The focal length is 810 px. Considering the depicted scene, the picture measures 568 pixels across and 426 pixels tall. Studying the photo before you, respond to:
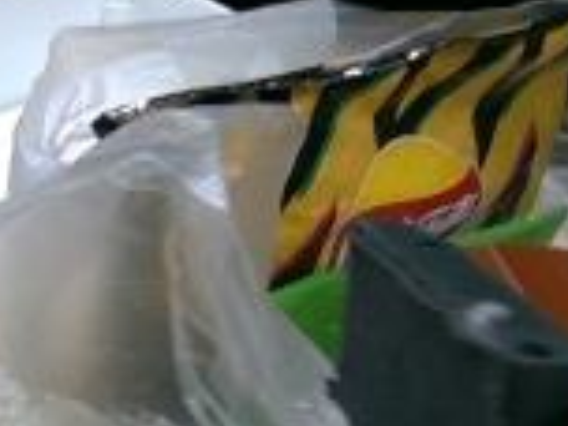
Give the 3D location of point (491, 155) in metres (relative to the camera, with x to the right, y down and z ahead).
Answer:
(0.057, -0.016, 0.252)

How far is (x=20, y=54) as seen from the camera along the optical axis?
1.608 ft

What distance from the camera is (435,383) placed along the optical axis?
0.085m

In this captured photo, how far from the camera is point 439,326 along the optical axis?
84 mm

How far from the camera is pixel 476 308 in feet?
0.275

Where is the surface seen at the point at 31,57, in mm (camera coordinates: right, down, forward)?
(-160, -100, 500)

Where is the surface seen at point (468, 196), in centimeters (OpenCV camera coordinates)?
(5.1, -0.5, 25.1)

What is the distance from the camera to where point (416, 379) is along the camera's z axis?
0.088m

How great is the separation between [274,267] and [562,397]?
5.29 inches

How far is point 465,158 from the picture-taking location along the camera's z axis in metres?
0.244

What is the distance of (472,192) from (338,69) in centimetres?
7.0

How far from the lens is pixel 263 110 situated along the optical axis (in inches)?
7.30

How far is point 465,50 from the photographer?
22.4 centimetres

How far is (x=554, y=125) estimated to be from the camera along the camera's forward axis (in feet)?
0.882

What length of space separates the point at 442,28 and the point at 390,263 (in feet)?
0.487

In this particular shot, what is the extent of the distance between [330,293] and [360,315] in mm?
108
